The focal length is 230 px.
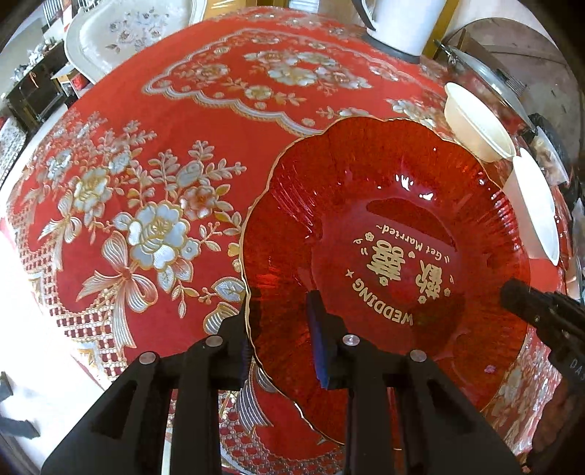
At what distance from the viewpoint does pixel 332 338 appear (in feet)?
0.26

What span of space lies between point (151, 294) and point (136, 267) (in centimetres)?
2.4

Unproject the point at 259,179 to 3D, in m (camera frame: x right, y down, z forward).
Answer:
(-0.017, -0.046, 0.166)

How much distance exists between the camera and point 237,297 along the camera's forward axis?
0.14 metres

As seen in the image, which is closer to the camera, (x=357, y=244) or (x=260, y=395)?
(x=260, y=395)

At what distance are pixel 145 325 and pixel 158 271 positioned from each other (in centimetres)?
3.9

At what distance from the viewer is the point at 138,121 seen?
0.607ft

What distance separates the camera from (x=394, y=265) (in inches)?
5.54

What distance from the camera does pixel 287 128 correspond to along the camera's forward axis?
0.19 meters

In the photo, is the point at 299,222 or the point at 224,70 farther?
the point at 224,70

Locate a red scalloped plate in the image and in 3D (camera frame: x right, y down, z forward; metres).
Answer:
(384, 234), at (0.072, -0.004, 0.148)

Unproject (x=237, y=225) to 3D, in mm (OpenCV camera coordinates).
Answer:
(-30, -10, 151)

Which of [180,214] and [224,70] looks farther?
[224,70]

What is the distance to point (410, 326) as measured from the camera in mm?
127

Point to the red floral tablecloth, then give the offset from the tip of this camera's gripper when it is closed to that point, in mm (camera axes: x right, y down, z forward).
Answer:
(146, 190), offset (-110, -75, 26)

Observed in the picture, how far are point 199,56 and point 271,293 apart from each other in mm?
356

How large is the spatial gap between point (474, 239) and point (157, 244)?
0.25 meters

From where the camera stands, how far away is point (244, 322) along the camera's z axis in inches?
3.49

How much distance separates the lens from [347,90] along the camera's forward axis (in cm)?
22.0
